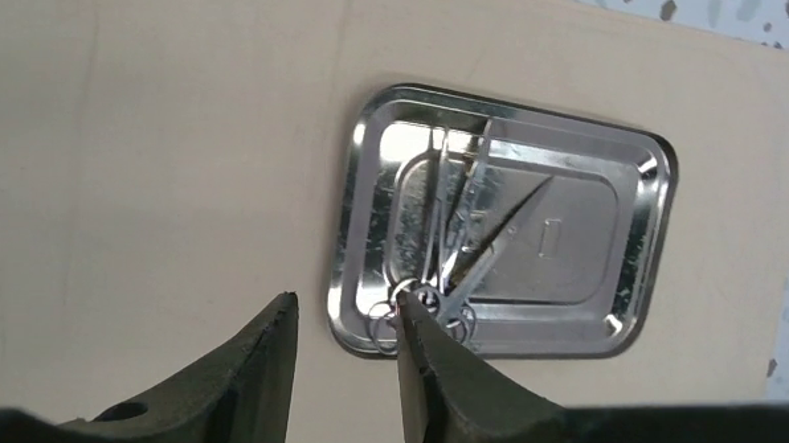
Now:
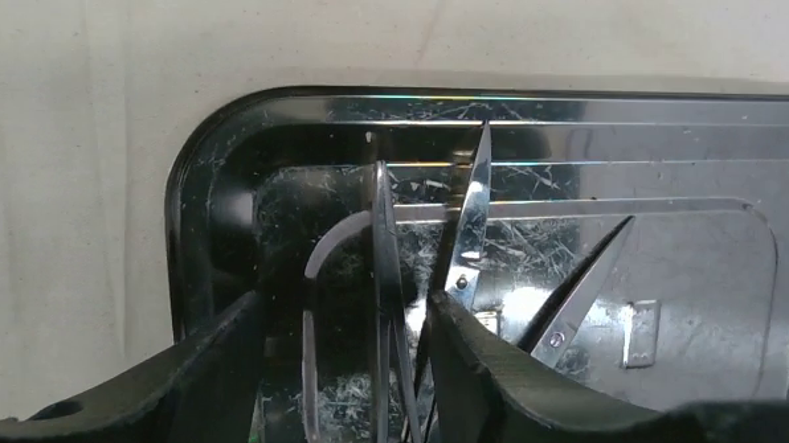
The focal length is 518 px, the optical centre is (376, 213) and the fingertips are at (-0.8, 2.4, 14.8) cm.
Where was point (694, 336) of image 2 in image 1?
[575, 243]
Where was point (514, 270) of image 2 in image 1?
[494, 192]
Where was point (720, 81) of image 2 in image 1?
[600, 116]
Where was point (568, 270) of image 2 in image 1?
[519, 197]
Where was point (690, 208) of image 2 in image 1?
[579, 176]
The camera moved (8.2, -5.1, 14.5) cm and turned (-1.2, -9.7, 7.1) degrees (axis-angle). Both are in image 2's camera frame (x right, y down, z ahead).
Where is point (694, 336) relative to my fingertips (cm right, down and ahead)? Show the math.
Match in image 1: (575, 243)
Lens distortion: small
Without the rotation = (575, 243) rotated by (1.2, 9.7, -7.1) degrees = (685, 202)
Parallax in y = 202 − 336 = -134 px
Pixels from centre = 202 − 213 = -11 px
Depth = (focal length × move down − pixels from centre × move ahead) ÷ parallax = (518 × (-5.1) − (-11) × 14.5) ÷ (-134) = (-2641.8 − (-159.5)) ÷ (-134) = -2482.3 ÷ (-134) = 18.5 cm
Right of the camera ≈ 11.5 cm
Down from the camera ≈ 4.5 cm
From the fingertips = (right, down, depth) − fingertips = (11.5, 4.5, 18.5) − (-0.8, 2.4, 14.8) = (12.3, 2.1, 3.7) cm
If I closed now, would that point be between the fingertips? no
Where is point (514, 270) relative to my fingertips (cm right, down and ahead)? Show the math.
Match in image 1: (494, 192)
Lens distortion: small
Without the rotation = (494, 192) rotated by (1.2, 9.7, -7.1) degrees = (586, 159)
Parallax in y = 159 − 270 = -111 px
Pixels from centre = 159 − 213 = -54 px
Depth = (focal length × move down − pixels from centre × move ahead) ÷ parallax = (518 × (-5.1) − (-54) × 14.5) ÷ (-111) = (-2641.8 − (-783)) ÷ (-111) = -1858.8 ÷ (-111) = 16.7 cm
Right of the camera = (x − centre x) × depth ÷ focal length = (514 − 376) × 16.7 ÷ 518 = 4.4 cm
Down from the camera = (y − centre y) × depth ÷ focal length = (270 − 213) × 16.7 ÷ 518 = 1.8 cm
From the fingertips = (right, down, depth) − fingertips = (4.4, 1.8, 16.7) − (-0.8, 2.4, 14.8) = (5.2, -0.6, 1.9) cm
If I closed now, would that point be between the fingertips? no
